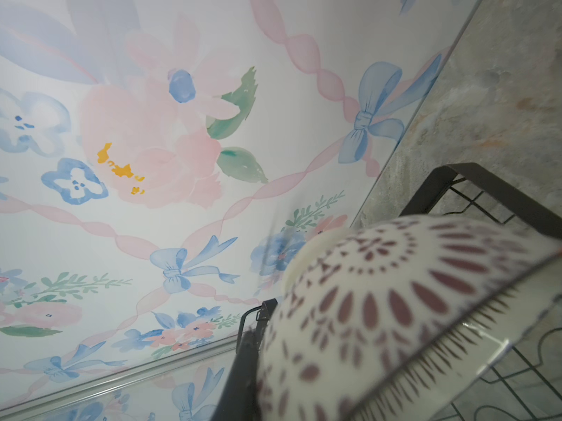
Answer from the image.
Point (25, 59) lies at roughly 184 millimeters from the camera.
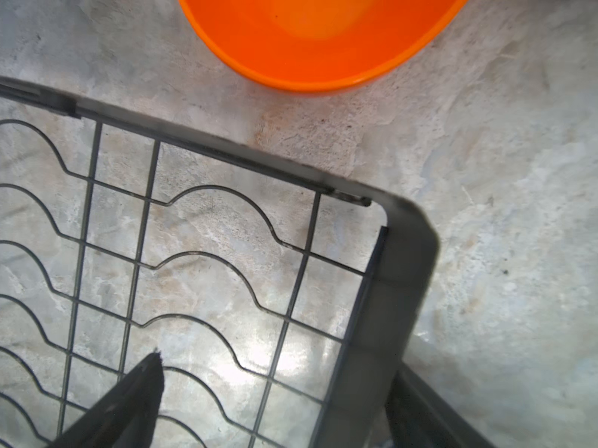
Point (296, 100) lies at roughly 144 millimeters from the camera.
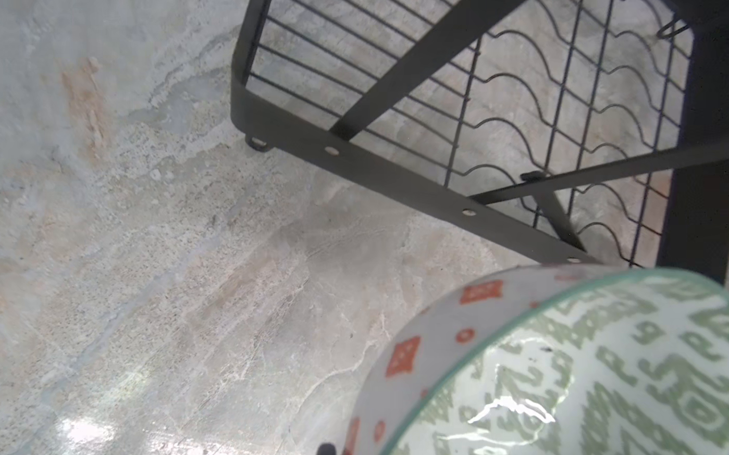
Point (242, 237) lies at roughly 225 millimeters from the camera.
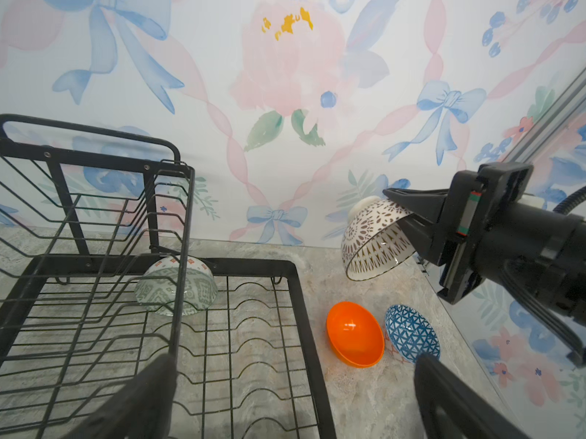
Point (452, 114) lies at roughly 494 millimeters from the camera.
